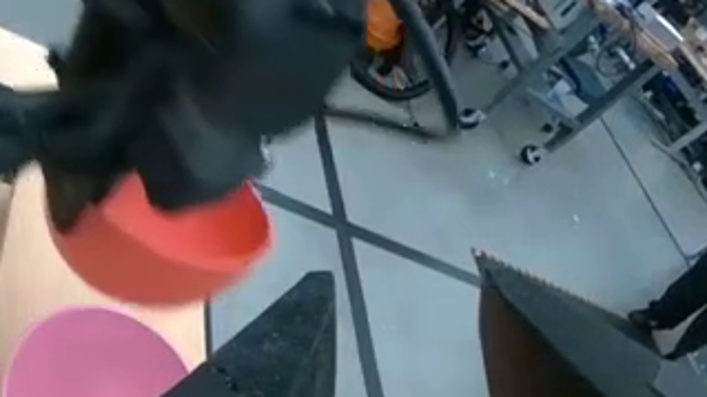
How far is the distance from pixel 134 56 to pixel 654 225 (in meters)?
5.137

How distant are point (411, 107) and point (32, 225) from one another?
3068 mm

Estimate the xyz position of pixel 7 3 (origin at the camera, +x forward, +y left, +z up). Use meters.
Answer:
(2.133, 1.052, 0.593)

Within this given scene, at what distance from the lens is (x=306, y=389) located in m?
0.073

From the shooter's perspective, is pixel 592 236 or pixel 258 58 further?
pixel 592 236

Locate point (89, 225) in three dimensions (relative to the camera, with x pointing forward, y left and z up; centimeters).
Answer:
(39.1, 14.5, -1.4)

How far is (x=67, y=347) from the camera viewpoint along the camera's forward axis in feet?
1.669

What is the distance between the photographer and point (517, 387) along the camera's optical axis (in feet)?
0.298

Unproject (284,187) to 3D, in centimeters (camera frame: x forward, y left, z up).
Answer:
(251.4, 24.2, 4.0)

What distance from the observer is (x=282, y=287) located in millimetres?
2194

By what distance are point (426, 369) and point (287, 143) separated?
37.84 inches

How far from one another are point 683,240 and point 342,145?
10.761ft

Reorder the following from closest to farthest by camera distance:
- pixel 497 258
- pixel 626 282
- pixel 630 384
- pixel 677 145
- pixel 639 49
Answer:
pixel 630 384, pixel 497 258, pixel 639 49, pixel 626 282, pixel 677 145

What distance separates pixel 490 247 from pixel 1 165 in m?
3.043

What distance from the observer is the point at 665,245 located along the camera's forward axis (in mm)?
4863

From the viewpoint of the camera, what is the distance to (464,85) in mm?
4055

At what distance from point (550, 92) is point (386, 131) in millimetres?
1296

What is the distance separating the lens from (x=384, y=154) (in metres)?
3.124

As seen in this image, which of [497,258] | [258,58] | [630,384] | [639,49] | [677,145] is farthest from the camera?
[677,145]

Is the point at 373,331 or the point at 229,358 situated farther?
the point at 373,331

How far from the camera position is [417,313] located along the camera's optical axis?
2561 millimetres

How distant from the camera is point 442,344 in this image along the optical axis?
8.350 feet

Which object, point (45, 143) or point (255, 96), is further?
point (45, 143)
